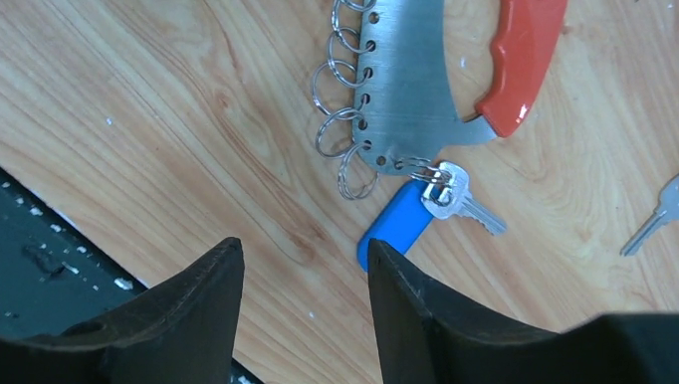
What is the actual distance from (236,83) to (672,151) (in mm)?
226

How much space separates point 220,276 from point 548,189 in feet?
0.57

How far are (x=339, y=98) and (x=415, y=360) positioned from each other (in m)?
0.11

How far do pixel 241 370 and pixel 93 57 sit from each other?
146mm

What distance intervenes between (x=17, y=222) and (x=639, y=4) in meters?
0.28

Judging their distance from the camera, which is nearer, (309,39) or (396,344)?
(396,344)

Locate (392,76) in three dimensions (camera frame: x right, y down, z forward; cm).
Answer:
(2.1, -4.6, 17.3)

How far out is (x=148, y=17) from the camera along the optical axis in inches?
5.62

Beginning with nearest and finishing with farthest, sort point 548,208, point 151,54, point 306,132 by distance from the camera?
point 151,54, point 306,132, point 548,208

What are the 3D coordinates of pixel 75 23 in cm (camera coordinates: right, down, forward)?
(-8.9, -5.7, 13.7)

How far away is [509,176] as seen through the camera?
0.681 feet

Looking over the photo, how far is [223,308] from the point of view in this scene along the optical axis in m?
0.11

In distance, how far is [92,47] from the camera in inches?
5.52

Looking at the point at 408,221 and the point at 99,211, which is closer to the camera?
the point at 99,211

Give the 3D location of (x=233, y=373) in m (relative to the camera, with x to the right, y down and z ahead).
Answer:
(-0.049, 0.084, 0.193)

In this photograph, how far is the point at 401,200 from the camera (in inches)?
7.49

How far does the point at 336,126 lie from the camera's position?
175 mm

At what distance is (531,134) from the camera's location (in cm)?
20.5

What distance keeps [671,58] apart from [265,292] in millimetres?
222

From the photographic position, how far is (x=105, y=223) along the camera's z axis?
15.7 cm

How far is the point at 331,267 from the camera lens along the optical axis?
19.2cm

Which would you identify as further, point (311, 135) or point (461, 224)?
point (461, 224)

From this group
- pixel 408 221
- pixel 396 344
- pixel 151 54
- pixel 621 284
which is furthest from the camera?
pixel 621 284
